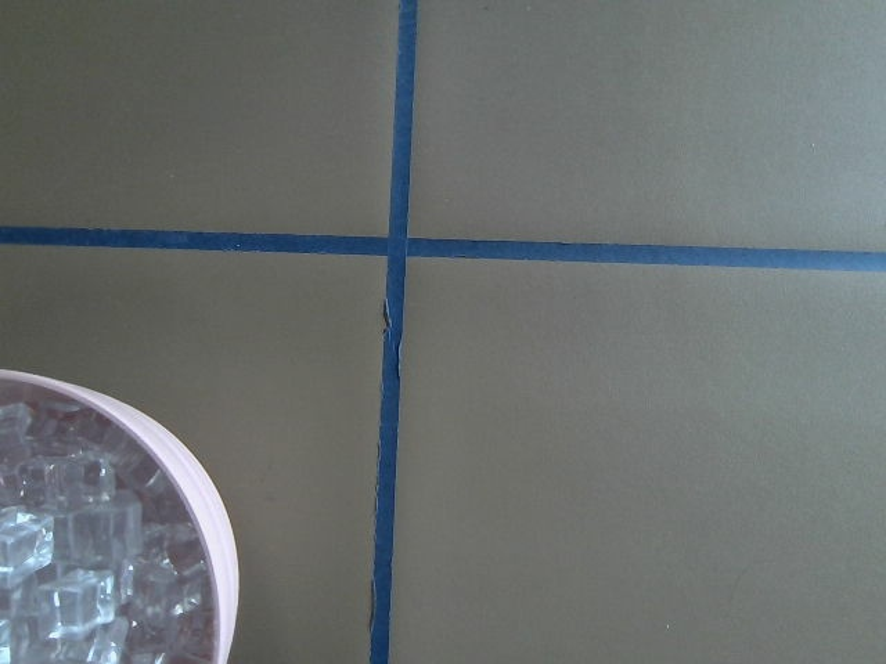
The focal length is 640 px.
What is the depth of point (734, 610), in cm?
34.0
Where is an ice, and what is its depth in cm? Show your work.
Pixel: (25, 533)
Endpoints: (26, 511), (26, 576)
Apparent size = 576 - 511 = 65 px
Actual size ~ 2.9 cm
Distance = focal length * actual size / apparent size = 640 * 2.9 / 65 = 28.6 cm
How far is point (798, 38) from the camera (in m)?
0.345
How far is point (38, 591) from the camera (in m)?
0.293
